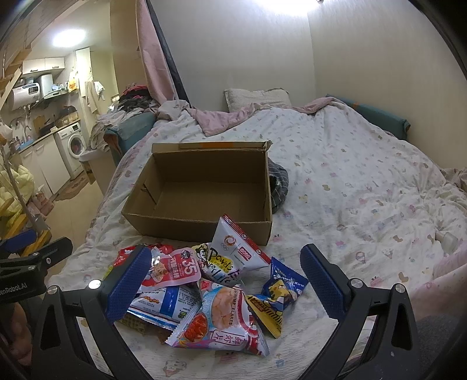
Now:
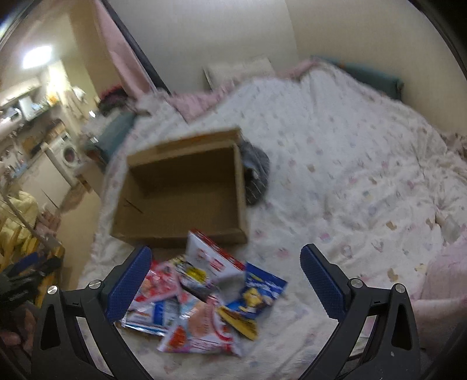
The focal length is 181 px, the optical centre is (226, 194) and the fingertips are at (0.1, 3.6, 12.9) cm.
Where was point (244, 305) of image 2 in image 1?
[271, 297]
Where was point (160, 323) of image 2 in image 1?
[169, 314]
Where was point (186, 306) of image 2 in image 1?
[209, 292]
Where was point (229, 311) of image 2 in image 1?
[257, 300]
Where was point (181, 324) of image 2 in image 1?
[203, 312]
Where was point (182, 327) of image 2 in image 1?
[204, 315]
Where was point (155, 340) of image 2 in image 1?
[155, 335]
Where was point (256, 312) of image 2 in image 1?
[284, 304]
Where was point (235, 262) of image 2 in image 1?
[262, 254]
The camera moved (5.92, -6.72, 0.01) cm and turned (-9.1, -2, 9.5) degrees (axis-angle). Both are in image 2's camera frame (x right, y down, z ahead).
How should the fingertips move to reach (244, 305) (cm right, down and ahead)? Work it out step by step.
In image 1: (271, 297)
Lens distortion: too large to triangulate
Estimated depth: about 21.9 cm
Right of the camera: about 2.6 cm
Down from the camera: about 15.6 cm
From the fingertips = (right, down, depth) - fingertips = (2.6, 15.6, 21.9) - (0.1, 3.6, 12.9) = (2.5, 12.0, 9.0) cm
Is that point where the fingertips would close? no
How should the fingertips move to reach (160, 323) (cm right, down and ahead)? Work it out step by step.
In image 1: (169, 314)
Lens distortion: too large to triangulate
Estimated depth: about 21.3 cm
Right of the camera: about -10.3 cm
Down from the camera: about 20.0 cm
From the fingertips = (right, down, depth) - fingertips = (-10.3, 20.0, 21.3) - (0.1, 3.6, 12.9) = (-10.4, 16.4, 8.4) cm
Is that point where the fingertips would close? no
